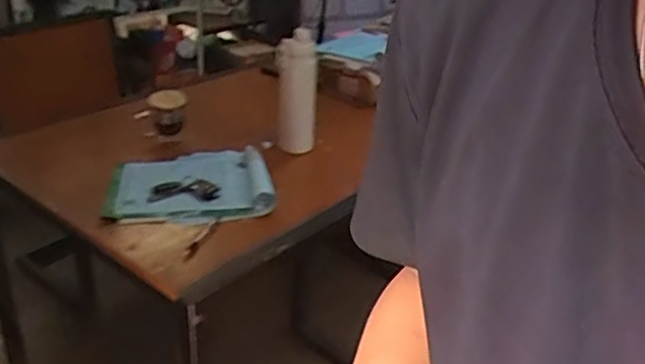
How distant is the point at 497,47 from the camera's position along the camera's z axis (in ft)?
0.862

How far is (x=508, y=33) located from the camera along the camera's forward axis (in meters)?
0.257

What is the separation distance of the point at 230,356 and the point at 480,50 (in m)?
1.361

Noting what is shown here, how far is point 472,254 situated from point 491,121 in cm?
6.2

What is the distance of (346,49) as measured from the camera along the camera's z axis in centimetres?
159.1

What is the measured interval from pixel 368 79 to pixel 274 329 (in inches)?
27.58

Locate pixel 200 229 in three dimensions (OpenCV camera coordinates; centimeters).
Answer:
(-21.2, 8.3, 110.9)

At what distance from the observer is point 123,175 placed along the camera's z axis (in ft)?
3.939

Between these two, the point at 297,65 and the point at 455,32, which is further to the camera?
the point at 297,65

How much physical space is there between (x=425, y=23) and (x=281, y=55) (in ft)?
2.996

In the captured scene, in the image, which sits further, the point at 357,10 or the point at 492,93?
the point at 357,10

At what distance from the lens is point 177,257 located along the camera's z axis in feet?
3.416

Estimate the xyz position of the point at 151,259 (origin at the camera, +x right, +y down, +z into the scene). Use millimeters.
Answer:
(-279, 126, 1040)

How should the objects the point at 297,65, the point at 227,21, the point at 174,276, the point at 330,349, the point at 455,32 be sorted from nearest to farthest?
the point at 455,32 → the point at 174,276 → the point at 297,65 → the point at 330,349 → the point at 227,21

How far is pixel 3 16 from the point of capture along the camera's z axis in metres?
1.435

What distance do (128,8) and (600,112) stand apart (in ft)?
6.005

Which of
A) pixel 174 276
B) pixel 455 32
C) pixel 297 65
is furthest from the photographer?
pixel 297 65

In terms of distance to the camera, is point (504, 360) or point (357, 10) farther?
point (357, 10)

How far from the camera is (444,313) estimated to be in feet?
1.098

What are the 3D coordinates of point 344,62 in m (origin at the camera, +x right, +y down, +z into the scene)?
(0.054, -0.292, 1.563)

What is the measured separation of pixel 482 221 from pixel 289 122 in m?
0.992

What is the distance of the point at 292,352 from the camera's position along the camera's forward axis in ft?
5.822

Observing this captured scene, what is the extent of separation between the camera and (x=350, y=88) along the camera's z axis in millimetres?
1570
